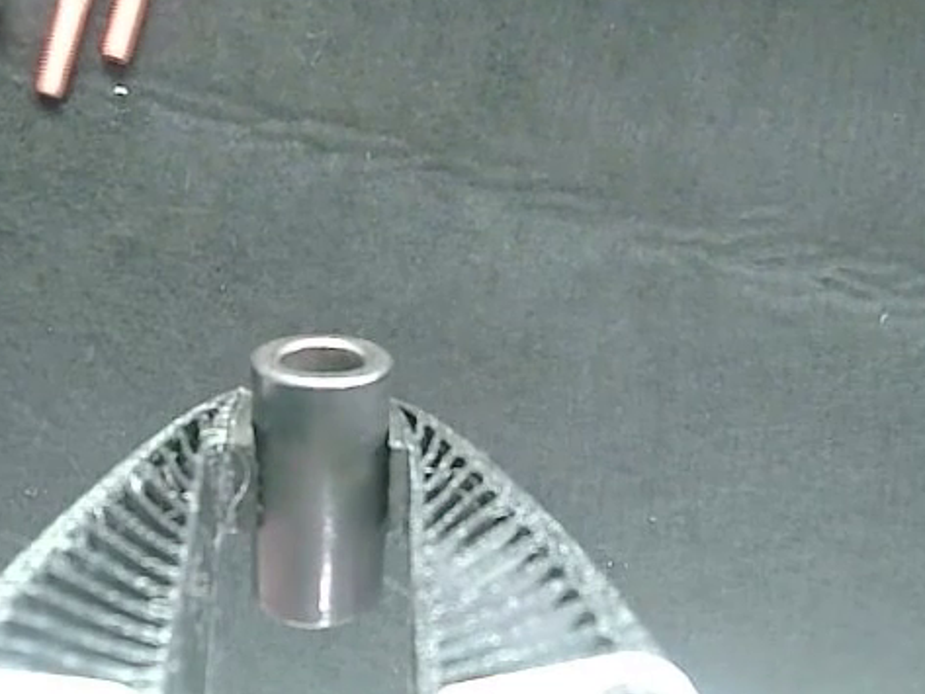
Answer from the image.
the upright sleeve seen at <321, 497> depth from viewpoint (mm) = 122
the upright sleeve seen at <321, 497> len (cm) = 4.2
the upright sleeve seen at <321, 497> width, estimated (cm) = 1.9
